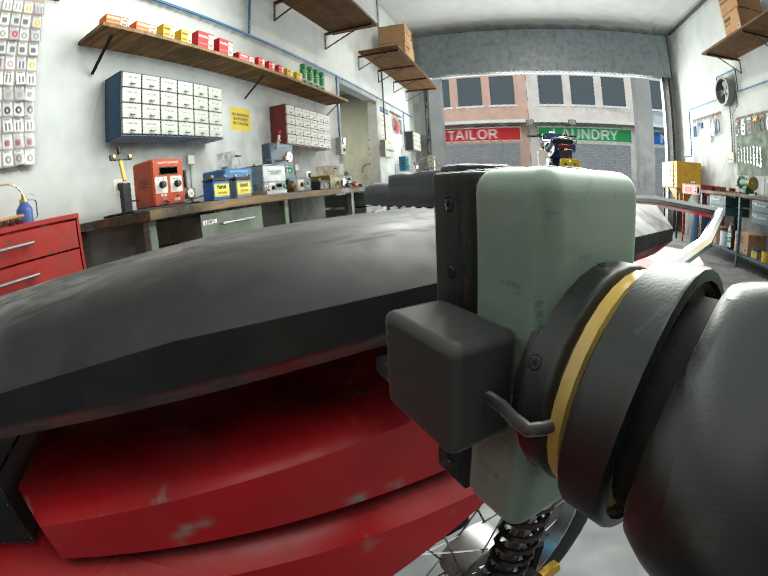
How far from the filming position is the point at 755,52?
2.65 meters

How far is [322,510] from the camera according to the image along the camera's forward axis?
203 mm

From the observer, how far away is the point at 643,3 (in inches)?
164.76

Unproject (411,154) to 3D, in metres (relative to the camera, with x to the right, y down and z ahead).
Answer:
(0.528, -2.565, 7.221)

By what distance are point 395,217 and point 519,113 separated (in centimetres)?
1958.1

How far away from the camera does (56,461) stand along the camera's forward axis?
0.524 feet

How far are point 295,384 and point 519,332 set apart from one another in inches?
7.29

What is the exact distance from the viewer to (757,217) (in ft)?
8.84

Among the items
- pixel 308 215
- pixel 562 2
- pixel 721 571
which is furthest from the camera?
pixel 562 2

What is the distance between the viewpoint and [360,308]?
17.7cm

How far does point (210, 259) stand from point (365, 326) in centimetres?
9.6

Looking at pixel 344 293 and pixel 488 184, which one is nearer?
pixel 488 184

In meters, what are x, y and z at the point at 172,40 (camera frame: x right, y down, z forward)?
(-1.154, -1.350, 1.621)

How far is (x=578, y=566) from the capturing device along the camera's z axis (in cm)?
69.2

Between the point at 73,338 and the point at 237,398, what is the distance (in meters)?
0.12

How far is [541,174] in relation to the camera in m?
0.08

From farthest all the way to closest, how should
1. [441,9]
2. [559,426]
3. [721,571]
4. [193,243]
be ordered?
[441,9] → [193,243] → [559,426] → [721,571]

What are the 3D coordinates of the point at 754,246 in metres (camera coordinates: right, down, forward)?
(4.200, -0.470, 3.013)

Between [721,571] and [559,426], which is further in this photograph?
[559,426]

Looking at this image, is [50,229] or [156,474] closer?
[156,474]

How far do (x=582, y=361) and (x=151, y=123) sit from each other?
88.71 inches

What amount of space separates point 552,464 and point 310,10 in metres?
4.12

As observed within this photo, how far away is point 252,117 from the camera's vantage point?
9.081ft
